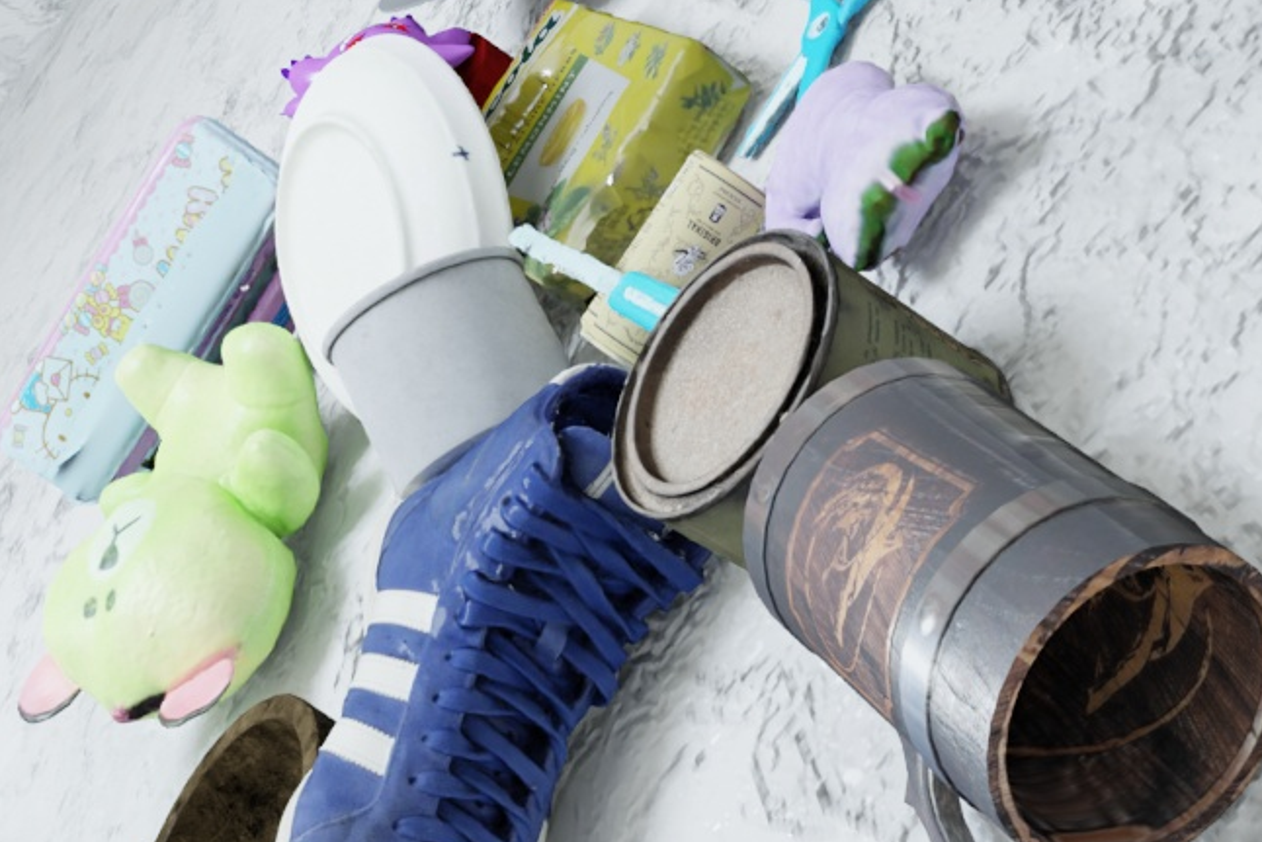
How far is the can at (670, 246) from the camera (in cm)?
65.6
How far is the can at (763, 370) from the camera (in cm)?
50.5
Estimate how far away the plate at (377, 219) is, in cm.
78.6
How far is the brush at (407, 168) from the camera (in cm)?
91.3
